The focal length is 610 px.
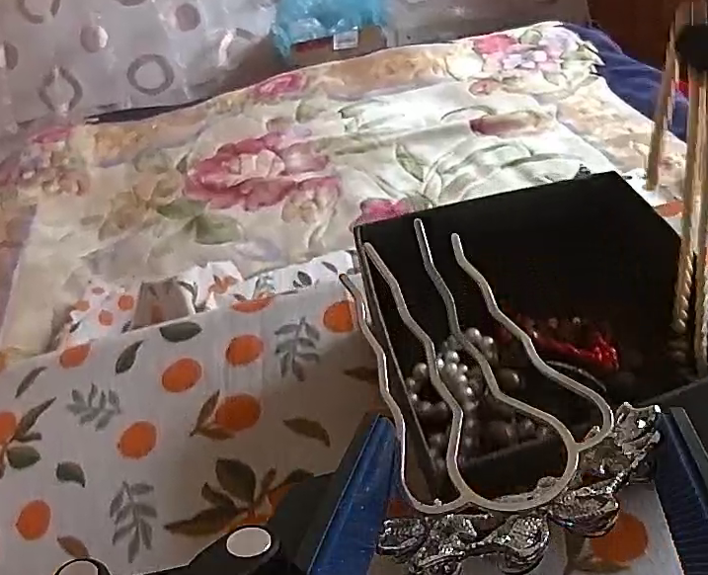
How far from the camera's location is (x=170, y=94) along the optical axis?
194.5 centimetres

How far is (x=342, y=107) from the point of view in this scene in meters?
1.20

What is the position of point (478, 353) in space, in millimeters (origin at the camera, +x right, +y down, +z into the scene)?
(49, 26, 238)

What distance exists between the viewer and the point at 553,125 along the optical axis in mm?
1015

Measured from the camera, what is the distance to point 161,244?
3.012ft

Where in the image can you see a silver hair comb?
[499,439]

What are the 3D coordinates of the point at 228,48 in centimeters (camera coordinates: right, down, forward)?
(-45.5, -77.4, 190.3)

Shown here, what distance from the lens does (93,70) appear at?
1822 mm

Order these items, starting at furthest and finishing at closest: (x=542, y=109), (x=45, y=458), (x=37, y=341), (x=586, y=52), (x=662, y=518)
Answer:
(x=586, y=52)
(x=542, y=109)
(x=37, y=341)
(x=45, y=458)
(x=662, y=518)

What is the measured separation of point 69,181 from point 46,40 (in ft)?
3.14

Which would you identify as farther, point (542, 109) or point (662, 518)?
point (542, 109)

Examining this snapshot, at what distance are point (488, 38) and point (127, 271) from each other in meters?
0.99

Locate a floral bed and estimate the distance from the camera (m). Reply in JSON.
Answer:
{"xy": [291, 152], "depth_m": 1.085}

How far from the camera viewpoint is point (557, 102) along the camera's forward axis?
110.1 cm

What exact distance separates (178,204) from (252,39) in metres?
1.12

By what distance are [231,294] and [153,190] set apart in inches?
18.41

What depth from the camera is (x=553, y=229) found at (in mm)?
272

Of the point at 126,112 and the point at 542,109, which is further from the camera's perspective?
the point at 126,112

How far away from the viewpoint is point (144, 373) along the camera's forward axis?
29.8 cm
